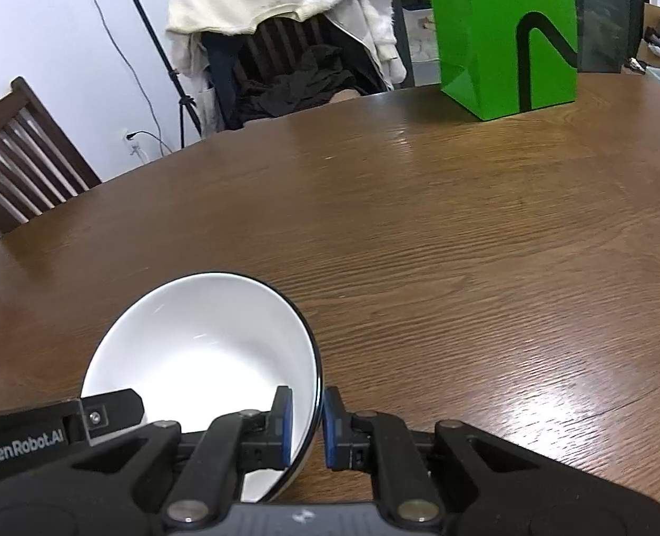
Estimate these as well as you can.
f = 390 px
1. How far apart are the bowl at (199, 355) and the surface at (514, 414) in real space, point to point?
About 197 mm
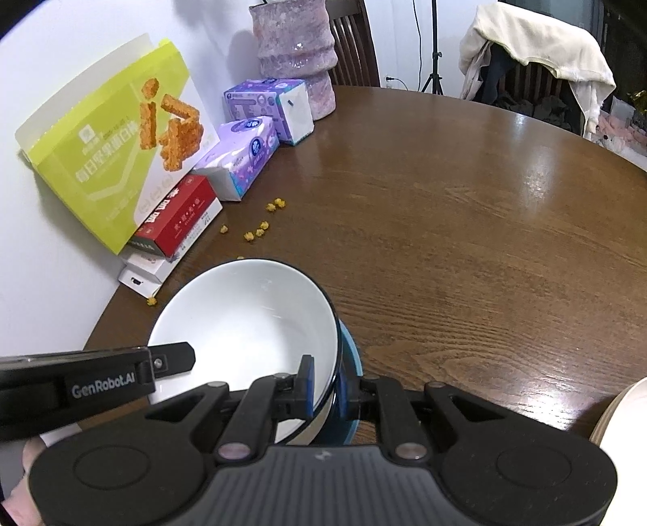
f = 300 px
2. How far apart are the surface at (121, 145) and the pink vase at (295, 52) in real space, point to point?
About 307 mm
